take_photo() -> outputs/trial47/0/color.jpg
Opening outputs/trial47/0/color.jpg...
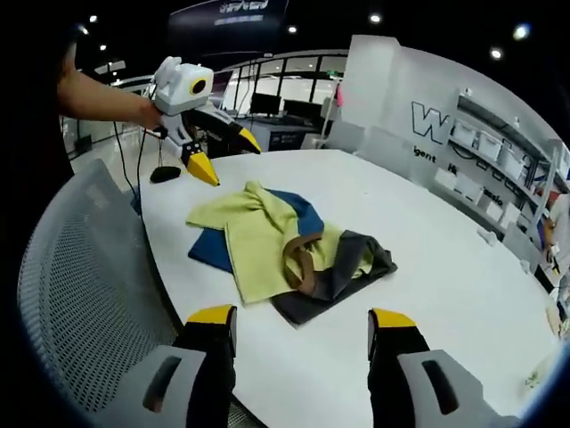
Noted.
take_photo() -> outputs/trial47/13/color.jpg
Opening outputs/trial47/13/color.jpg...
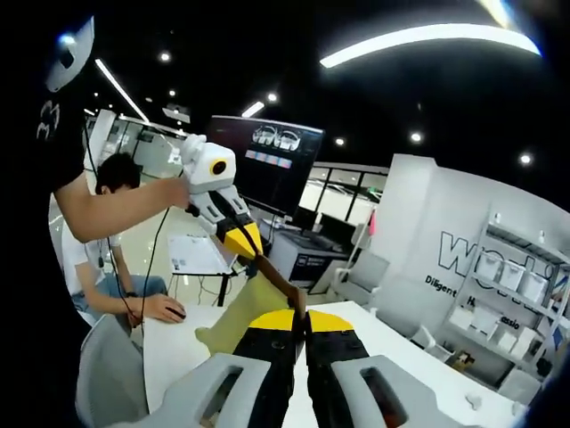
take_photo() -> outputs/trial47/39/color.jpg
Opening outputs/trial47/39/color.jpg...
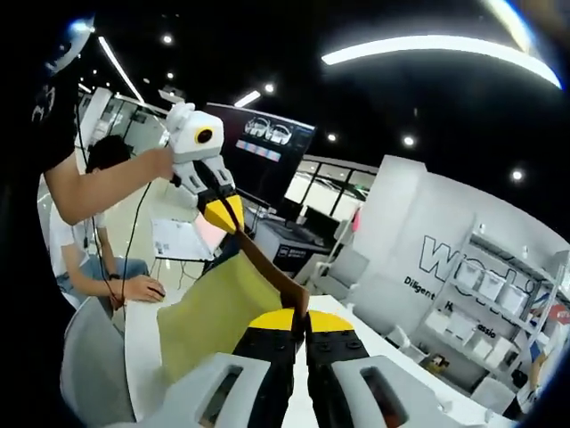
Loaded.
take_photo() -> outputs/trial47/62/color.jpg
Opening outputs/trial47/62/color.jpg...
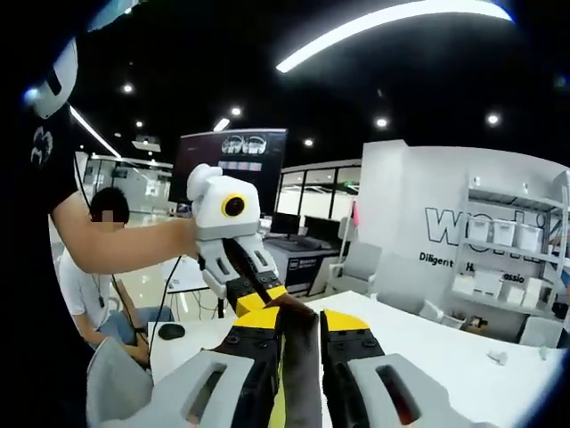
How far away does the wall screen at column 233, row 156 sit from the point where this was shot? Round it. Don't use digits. seventy-one centimetres
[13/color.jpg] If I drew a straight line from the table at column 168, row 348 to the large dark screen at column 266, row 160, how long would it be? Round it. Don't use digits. seventy-three centimetres
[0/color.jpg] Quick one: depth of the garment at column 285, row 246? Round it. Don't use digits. twenty-eight centimetres
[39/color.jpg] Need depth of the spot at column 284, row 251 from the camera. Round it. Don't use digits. two hundred forty-five centimetres
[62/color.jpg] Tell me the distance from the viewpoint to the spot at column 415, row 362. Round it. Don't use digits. forty-four centimetres
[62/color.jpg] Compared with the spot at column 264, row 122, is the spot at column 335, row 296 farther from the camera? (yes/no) no
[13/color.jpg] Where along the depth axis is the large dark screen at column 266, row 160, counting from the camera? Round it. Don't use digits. seventy centimetres
